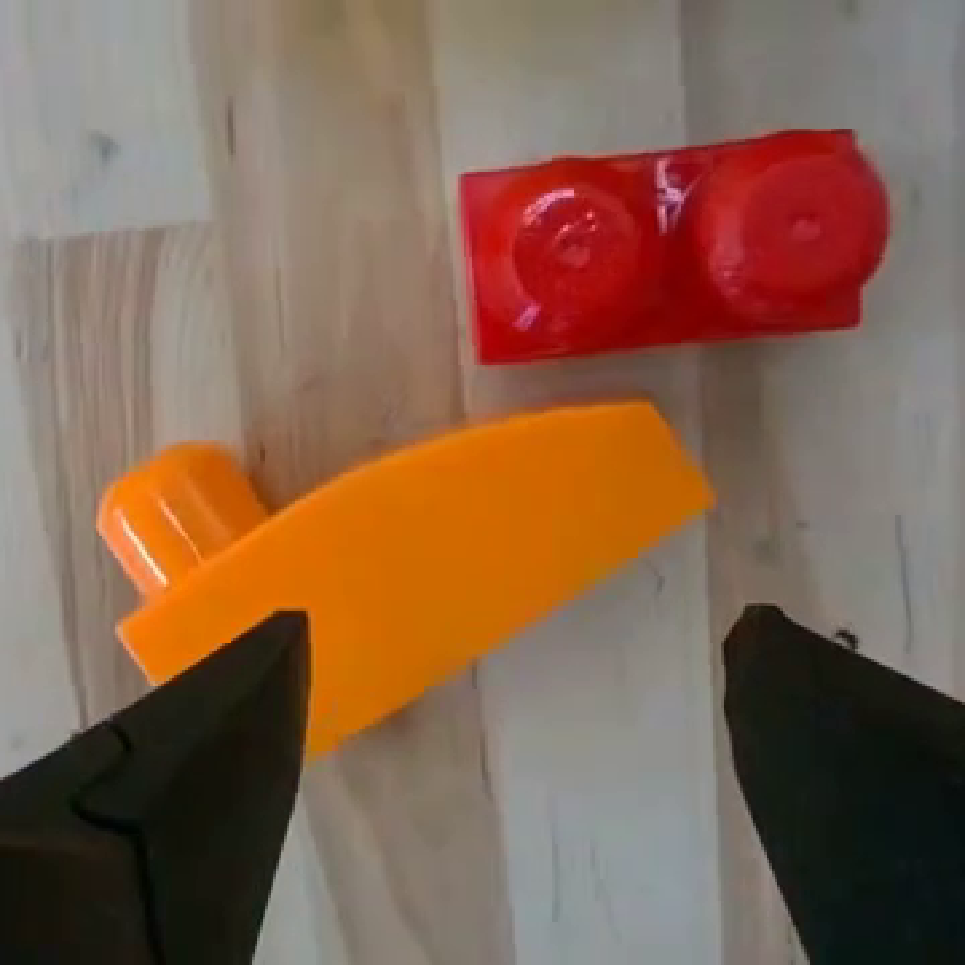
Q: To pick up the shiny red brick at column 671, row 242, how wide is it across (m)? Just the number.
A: 0.028
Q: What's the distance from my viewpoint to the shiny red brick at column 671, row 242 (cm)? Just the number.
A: 12.7
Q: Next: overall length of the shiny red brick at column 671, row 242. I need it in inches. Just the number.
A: 2.4
